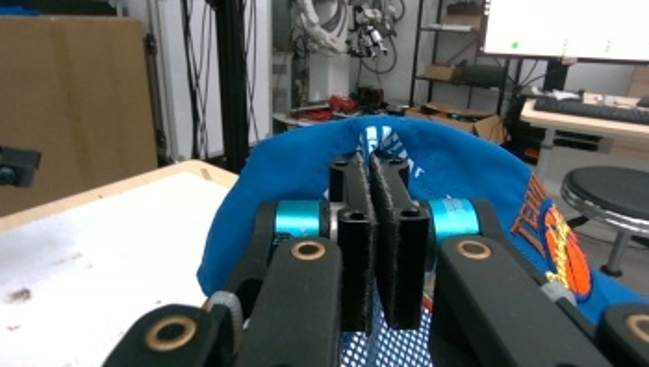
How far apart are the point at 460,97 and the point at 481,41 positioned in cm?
154.1

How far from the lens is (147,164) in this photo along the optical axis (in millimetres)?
2011

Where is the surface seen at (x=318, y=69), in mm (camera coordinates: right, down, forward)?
(-49, -882, 3091)

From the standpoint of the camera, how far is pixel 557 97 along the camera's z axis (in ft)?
4.908

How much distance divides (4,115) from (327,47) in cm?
194.8

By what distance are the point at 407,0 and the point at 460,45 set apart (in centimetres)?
57.2

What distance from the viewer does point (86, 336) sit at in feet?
1.319

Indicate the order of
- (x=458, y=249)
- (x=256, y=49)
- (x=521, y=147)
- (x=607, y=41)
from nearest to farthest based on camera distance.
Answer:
(x=458, y=249), (x=607, y=41), (x=256, y=49), (x=521, y=147)

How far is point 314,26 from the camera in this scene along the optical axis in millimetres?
2732

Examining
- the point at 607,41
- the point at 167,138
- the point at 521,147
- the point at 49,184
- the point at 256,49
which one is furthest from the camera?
the point at 521,147

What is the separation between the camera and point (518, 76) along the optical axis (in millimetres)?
2671

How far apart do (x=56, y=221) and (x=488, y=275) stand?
2.288 feet

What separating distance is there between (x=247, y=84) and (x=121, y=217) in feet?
3.277

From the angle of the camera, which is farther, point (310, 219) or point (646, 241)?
point (646, 241)

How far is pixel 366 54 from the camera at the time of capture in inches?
117.78

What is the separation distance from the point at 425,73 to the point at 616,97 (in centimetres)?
162.4

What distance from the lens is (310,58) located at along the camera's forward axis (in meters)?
3.103

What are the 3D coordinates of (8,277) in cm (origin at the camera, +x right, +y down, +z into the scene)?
(-38.2, 11.3, 48.5)

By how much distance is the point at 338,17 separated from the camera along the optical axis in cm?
284.8

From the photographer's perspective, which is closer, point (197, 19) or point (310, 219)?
point (310, 219)

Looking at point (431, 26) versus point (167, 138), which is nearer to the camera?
point (167, 138)

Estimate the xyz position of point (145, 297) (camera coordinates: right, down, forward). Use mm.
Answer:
(-202, 129, 458)

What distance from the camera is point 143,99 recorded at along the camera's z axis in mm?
1920
